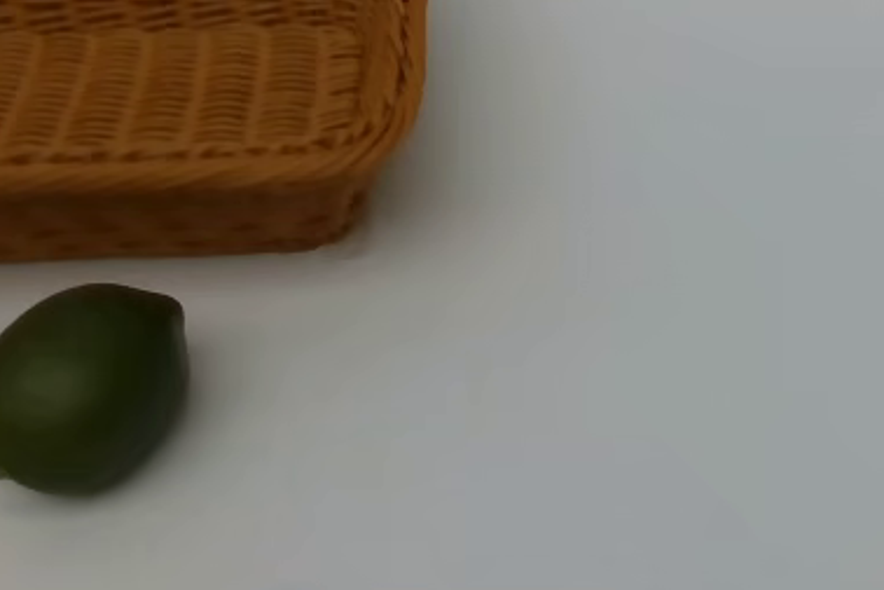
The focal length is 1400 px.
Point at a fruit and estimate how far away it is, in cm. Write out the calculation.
Pixel: (83, 382)
Opposite edges: (79, 289), (79, 492)
Span in the image = 492 - 289 = 203 px
Physical span ~ 6.8 cm
Distance from the camera = focal length * physical span / span in the image = 1400 * 6.8 / 203 = 46.9 cm
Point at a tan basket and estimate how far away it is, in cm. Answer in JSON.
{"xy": [118, 71], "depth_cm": 62.7}
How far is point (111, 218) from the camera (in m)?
0.52
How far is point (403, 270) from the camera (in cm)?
54.2
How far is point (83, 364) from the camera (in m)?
0.45
